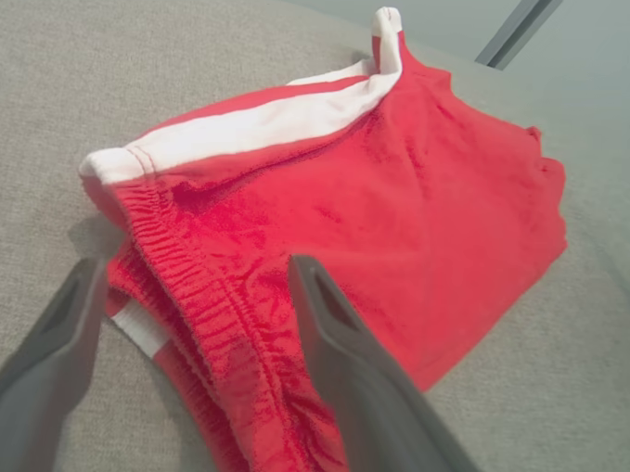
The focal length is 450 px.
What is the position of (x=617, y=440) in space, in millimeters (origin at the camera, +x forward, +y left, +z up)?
(234, -133, -92)

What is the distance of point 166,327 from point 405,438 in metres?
0.099

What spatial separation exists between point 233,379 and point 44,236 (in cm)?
9.0

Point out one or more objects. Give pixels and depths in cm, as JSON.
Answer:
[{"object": "garment", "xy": [355, 198], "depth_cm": 21.3}]

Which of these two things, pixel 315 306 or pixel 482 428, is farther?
pixel 482 428

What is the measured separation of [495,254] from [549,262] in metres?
0.043

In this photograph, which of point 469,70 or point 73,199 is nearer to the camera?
point 73,199

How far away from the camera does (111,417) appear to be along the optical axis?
0.441 ft

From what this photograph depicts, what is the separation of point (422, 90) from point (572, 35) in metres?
0.685

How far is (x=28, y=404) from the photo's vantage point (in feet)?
0.195

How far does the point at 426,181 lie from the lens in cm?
25.8

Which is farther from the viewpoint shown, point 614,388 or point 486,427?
point 614,388

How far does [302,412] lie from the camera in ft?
0.455

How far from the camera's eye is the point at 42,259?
149mm

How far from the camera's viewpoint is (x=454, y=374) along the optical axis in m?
0.208

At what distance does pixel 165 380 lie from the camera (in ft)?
0.488

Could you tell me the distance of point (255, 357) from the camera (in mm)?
139

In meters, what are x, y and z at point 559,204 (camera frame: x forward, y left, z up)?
(0.332, -0.153, 0.020)
